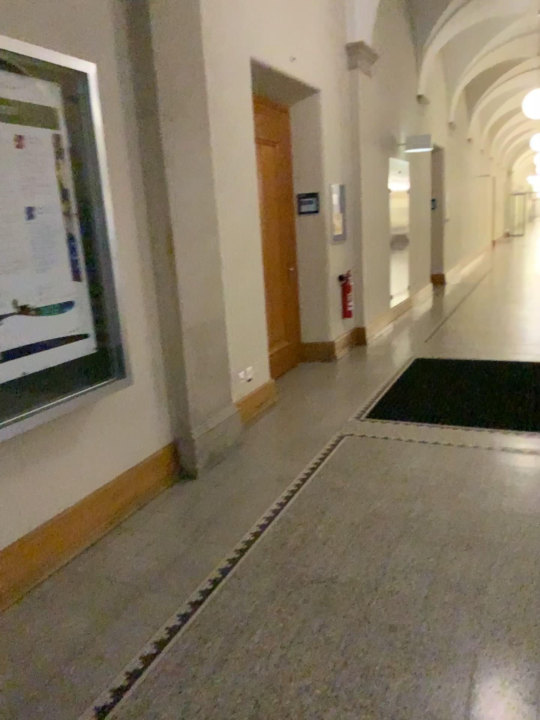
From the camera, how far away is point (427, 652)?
2029 millimetres

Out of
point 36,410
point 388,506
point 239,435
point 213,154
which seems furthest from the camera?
point 239,435

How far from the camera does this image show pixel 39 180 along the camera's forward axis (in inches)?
97.1

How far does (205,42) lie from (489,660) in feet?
11.6

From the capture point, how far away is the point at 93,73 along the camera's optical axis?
2625 mm

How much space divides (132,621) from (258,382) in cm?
254

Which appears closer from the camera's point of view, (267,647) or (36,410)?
(267,647)

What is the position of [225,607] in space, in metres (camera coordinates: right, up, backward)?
(-0.17, -1.00, -2.32)

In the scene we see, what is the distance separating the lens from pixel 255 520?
9.81ft

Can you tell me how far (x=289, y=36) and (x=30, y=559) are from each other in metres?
4.40

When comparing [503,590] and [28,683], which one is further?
[503,590]

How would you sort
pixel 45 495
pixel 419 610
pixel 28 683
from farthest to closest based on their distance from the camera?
1. pixel 45 495
2. pixel 419 610
3. pixel 28 683

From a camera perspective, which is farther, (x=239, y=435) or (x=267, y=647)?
(x=239, y=435)

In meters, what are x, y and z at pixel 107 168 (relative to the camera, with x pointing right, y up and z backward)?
(-0.75, 0.85, -2.77)

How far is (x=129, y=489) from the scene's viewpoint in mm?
3186

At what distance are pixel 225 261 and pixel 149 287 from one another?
3.07ft

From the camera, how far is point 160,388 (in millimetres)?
3465

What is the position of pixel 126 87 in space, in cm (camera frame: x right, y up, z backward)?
(-74, 137, -308)

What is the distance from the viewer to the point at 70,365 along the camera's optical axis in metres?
2.69

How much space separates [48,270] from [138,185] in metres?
0.90

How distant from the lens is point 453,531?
2.80 metres

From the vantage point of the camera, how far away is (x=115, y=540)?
9.53ft

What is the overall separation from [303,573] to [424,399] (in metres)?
2.68
